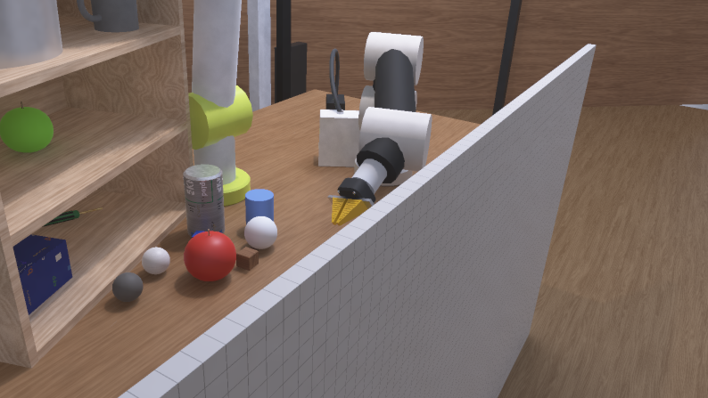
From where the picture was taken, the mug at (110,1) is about 0.86 meters away.
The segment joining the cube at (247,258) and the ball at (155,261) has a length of 0.14 meters.
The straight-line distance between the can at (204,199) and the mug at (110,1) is 0.34 meters.
